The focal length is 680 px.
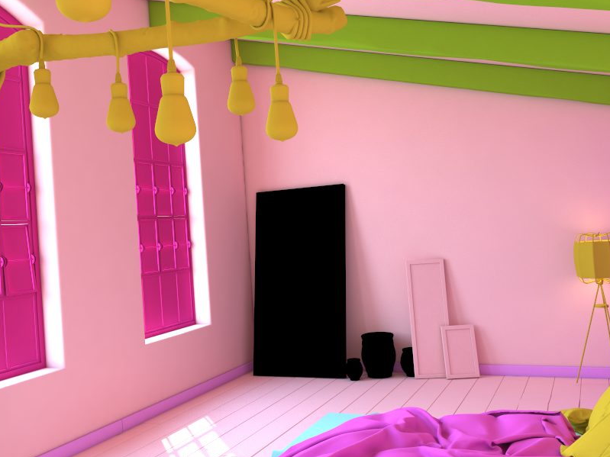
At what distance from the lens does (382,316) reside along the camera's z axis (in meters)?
7.87

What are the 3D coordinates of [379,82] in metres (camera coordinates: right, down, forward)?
(0.85, -1.68, 7.82)

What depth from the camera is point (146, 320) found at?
22.4ft

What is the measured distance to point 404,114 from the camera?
7711 millimetres

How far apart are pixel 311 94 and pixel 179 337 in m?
3.28

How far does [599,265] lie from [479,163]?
165cm

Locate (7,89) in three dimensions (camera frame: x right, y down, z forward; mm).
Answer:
(-2376, -1109, 5292)

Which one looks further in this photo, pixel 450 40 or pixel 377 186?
pixel 377 186

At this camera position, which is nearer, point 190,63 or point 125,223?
point 125,223

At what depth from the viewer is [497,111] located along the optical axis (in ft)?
24.0

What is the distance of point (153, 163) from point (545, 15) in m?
4.02

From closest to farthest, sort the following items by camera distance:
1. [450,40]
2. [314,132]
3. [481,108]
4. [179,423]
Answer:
[450,40] < [179,423] < [481,108] < [314,132]

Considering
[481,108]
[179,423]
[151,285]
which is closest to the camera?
[179,423]

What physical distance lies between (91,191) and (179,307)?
2.01m

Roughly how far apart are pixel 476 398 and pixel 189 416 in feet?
8.91

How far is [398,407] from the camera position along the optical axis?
20.8 ft

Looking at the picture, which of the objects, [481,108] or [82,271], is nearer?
[82,271]

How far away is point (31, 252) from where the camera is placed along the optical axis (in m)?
5.42

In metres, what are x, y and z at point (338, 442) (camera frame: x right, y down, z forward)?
(0.20, 1.31, 4.18)

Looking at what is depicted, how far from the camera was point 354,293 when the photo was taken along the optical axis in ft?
26.2

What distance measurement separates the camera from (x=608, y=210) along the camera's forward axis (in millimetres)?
6948

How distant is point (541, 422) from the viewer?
14.2 ft

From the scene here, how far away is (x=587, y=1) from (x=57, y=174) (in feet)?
13.2
